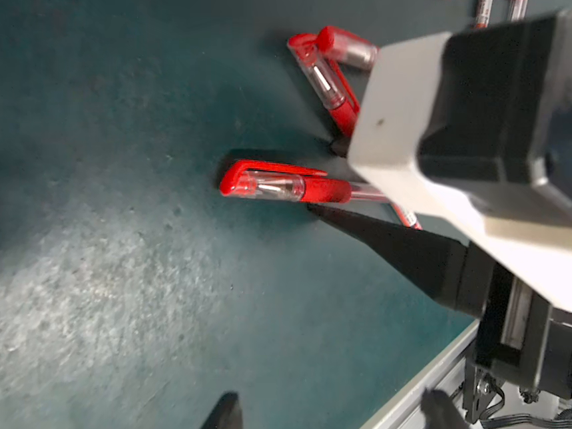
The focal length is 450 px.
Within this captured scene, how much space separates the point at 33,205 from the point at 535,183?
0.123 meters

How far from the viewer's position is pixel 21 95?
12.1cm

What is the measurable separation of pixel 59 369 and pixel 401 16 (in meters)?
0.212

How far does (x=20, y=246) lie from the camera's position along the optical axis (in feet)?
0.421

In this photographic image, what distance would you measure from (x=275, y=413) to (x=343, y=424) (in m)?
0.062

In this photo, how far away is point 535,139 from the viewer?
7.1 centimetres

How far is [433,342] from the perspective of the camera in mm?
329

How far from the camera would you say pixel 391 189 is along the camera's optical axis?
10.1 cm

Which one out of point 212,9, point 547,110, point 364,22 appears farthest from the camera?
point 364,22

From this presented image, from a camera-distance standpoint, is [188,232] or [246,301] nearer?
[188,232]

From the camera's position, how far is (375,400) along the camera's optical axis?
28.2 cm

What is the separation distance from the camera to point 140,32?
5.44 inches

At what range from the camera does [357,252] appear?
240 mm

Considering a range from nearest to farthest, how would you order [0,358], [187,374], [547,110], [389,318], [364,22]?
[547,110] < [0,358] < [187,374] < [364,22] < [389,318]

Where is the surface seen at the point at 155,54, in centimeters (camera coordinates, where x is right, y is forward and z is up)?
(-4.0, 14.3, 4.8)

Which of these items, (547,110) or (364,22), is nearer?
(547,110)

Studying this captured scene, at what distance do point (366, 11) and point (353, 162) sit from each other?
0.458ft

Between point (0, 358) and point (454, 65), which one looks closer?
point (454, 65)

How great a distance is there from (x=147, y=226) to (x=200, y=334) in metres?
0.047

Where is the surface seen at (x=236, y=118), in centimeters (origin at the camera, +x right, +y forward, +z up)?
(-1.8, 16.9, 3.5)

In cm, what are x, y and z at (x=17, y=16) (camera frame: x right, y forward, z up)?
(-6.7, 11.6, 4.7)

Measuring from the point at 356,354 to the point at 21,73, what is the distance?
0.673ft

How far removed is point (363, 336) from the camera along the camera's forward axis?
0.258m
